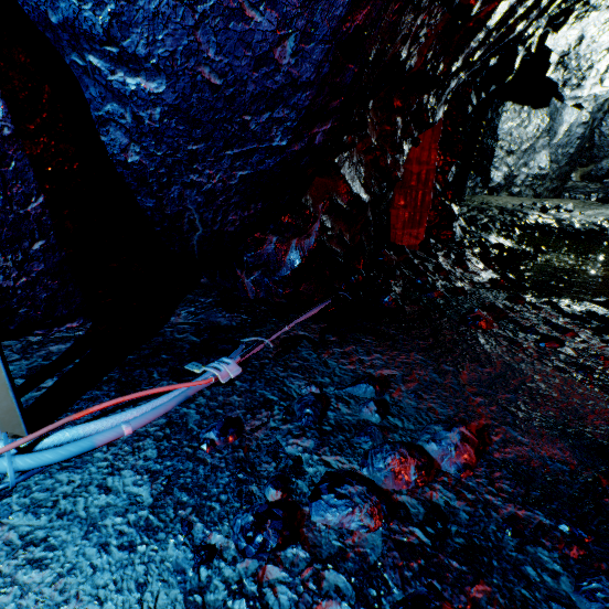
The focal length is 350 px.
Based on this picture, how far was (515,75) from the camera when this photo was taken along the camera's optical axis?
34.0ft

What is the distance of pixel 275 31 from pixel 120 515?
2270mm

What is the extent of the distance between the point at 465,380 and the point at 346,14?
2281 millimetres

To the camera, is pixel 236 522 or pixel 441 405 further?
pixel 441 405

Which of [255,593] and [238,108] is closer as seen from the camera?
[255,593]

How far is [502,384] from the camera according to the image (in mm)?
2485

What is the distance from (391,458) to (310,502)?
427 millimetres

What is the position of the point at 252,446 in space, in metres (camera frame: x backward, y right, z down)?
(-1.89, -0.28, 0.77)

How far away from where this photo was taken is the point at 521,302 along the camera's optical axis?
4.05m

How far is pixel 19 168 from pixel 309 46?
5.85 feet

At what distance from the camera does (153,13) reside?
1504 millimetres

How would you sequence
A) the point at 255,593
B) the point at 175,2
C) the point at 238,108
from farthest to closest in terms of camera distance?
1. the point at 238,108
2. the point at 175,2
3. the point at 255,593

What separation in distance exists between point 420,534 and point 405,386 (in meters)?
1.07

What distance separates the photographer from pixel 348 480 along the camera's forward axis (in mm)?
1636

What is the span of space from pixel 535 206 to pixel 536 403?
9.99 m

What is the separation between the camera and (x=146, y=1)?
1459 millimetres

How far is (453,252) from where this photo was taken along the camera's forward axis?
5.57 metres

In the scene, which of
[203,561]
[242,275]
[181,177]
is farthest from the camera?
[242,275]

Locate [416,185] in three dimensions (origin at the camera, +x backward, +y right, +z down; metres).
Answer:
(-5.18, 1.62, -1.72)

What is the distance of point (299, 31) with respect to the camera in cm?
166

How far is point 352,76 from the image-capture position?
196 cm

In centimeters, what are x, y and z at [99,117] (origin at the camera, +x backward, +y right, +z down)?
(-200, -117, -106)

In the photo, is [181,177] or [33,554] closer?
[33,554]
